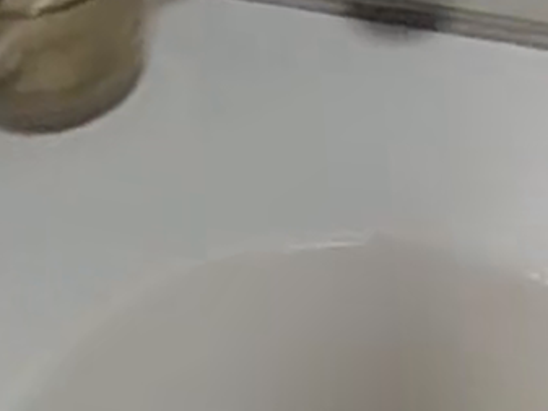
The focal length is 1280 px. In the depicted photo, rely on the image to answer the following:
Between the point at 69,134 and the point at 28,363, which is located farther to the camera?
the point at 69,134

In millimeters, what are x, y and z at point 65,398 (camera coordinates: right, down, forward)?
(-86, 80, 530)

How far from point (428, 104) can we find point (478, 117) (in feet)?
0.085

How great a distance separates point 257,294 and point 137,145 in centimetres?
12.1

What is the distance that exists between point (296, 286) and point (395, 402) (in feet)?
0.221

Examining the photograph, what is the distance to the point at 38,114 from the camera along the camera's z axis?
1.968 feet

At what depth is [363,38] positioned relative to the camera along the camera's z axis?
649mm

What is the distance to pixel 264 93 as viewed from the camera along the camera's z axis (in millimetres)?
637

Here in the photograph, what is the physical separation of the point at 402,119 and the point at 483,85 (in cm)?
4.6

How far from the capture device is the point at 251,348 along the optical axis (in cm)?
54.1

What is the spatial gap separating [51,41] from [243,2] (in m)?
0.116

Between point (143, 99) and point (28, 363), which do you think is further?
point (143, 99)

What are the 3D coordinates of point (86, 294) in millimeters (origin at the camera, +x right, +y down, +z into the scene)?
(-79, 38, 546)

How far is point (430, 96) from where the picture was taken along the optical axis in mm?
641

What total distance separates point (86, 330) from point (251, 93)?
16.3 cm

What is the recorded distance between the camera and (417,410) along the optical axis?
55.2 centimetres

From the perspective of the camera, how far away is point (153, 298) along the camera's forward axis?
0.543 metres

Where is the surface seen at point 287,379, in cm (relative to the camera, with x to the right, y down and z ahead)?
(0.6, 7.4, 54.6)

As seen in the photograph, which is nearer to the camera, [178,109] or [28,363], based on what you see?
[28,363]

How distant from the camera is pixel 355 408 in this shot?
55.1 cm

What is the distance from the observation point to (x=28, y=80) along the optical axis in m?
0.605
